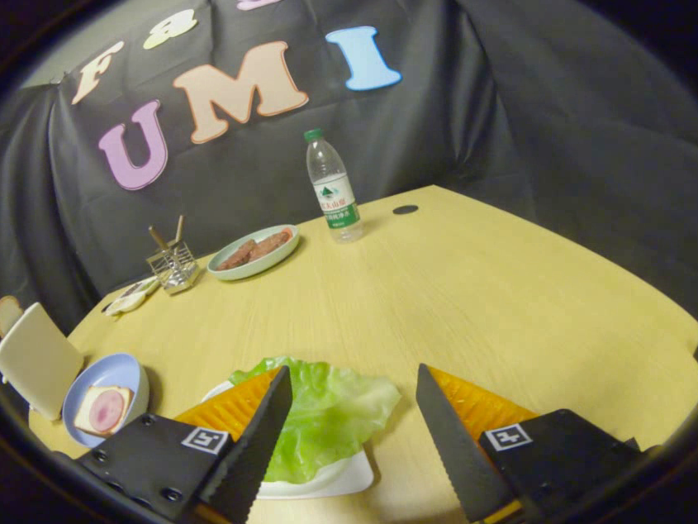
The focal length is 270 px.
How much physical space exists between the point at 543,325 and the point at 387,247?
0.937 ft

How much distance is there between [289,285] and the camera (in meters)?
0.41

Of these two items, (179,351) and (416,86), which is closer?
(179,351)

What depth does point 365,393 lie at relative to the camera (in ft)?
0.56

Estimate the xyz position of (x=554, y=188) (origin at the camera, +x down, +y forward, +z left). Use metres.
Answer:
(-0.276, 0.649, -0.650)

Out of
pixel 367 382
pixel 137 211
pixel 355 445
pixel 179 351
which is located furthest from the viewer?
pixel 137 211

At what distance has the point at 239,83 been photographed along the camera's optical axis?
2.009 feet

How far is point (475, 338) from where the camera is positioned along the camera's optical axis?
209mm

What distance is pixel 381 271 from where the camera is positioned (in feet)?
1.22

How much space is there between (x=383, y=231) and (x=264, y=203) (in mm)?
470

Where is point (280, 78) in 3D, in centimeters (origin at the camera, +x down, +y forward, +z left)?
(-64.6, 62.9, 21.9)

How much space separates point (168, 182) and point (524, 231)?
0.99 meters

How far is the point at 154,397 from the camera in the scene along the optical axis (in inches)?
8.84

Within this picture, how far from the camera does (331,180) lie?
448mm

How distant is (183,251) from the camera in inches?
21.86

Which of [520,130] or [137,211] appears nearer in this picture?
[520,130]

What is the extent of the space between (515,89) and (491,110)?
0.13 m

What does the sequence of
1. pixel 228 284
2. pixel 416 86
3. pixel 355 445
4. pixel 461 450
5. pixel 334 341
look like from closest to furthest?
pixel 461 450
pixel 355 445
pixel 334 341
pixel 228 284
pixel 416 86

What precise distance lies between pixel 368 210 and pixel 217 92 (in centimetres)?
66.4

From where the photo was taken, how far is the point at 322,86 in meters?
0.66

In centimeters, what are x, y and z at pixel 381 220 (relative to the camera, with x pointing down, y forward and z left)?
(-10.4, 57.8, -6.9)

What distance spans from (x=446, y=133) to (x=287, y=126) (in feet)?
1.60
